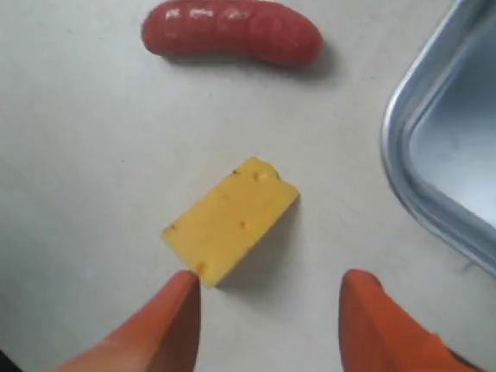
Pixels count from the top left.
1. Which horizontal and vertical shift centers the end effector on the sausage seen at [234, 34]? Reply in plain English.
About 1.8 centimeters left and 7.0 centimeters up.
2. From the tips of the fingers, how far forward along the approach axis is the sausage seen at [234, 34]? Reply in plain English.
About 12.0 centimeters.
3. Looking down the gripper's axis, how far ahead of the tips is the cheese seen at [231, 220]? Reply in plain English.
Close to 8.6 centimeters.
